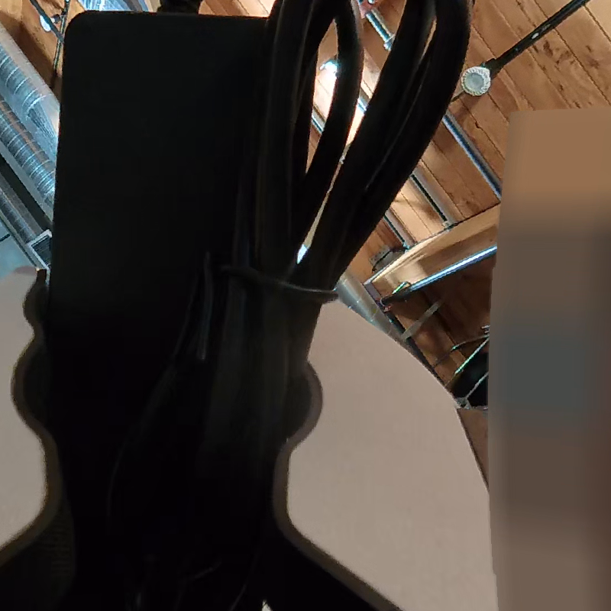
The estimated depth of pixel (425, 179) from the camera is 351.2 cm.
The Euclidean distance from the black block seen at (145, 224) to pixel (254, 524) measures 5.7 cm.
Looking through the camera, pixel (254, 524) is about 10.9 cm away.
Along the camera's viewing axis, the black block seen at (145, 224) is 10.8 cm out.
